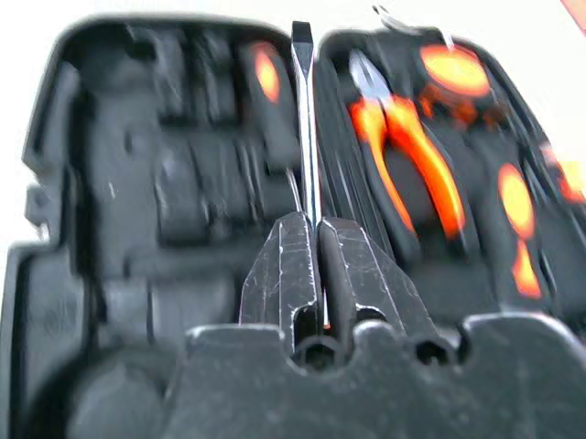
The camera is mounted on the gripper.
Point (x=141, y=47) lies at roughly 21 cm from the camera.
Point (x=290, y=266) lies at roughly 7 cm from the camera.
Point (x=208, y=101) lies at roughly 20 cm from the camera.
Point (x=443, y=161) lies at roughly 20 cm from the camera.
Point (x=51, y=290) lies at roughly 14 cm from the camera.
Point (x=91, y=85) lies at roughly 19 cm from the camera.
